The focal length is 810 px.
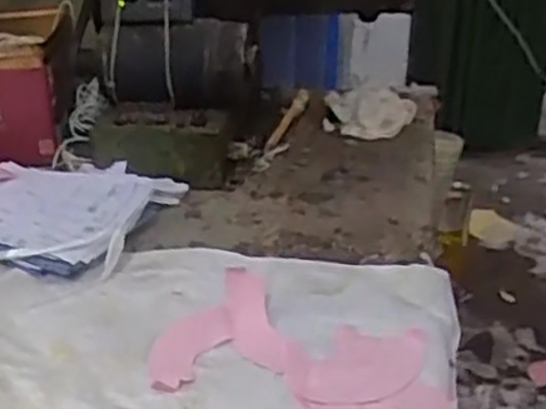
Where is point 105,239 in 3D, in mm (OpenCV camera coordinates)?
(-155, 32, 736)

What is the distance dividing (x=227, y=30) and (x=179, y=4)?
0.314 ft

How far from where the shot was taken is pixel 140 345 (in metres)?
0.623

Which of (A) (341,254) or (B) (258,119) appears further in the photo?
(B) (258,119)

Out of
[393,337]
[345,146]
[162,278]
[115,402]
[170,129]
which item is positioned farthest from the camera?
[345,146]

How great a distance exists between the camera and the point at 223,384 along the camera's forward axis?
1.935ft

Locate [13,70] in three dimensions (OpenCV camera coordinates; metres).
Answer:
(-0.289, -0.150, 0.885)

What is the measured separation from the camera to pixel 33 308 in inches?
26.22

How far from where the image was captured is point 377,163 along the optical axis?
927 mm

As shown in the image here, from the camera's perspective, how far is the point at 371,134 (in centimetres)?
99.4

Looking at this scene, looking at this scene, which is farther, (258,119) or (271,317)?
(258,119)

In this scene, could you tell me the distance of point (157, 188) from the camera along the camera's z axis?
33.28 inches

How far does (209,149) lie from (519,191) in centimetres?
171.4

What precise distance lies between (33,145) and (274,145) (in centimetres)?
29.2

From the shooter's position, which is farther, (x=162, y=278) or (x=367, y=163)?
(x=367, y=163)

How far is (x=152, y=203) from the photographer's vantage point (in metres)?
0.828

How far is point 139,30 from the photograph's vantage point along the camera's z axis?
0.847 metres

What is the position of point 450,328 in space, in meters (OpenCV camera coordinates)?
(0.136, 0.098, 0.659)

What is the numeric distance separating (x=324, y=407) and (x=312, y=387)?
0.071 feet

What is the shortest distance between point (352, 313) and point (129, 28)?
0.393 meters

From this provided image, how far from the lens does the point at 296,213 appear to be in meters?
0.844

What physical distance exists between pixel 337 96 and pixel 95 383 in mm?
599

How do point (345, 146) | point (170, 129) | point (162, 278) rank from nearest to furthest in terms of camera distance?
point (162, 278)
point (170, 129)
point (345, 146)
